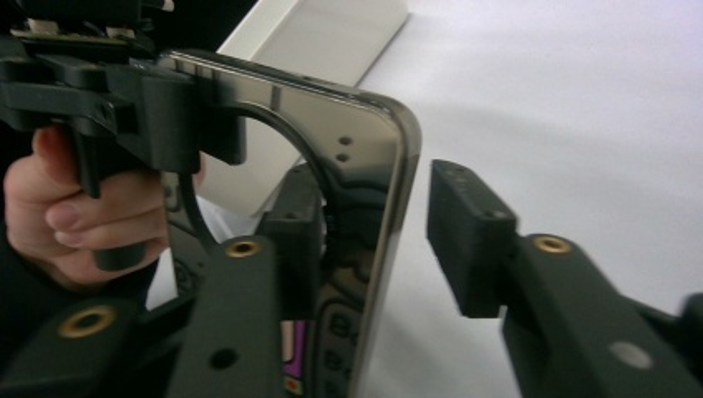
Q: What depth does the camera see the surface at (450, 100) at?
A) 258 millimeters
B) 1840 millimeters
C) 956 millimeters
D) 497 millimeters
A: A
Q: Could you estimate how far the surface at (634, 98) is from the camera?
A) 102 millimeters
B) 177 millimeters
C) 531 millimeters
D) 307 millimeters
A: B
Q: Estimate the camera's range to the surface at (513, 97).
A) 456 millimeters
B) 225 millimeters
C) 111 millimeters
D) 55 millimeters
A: B
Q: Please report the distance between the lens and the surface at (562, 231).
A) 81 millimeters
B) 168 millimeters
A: B
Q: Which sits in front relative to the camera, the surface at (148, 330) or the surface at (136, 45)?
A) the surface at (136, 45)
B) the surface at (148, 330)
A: B
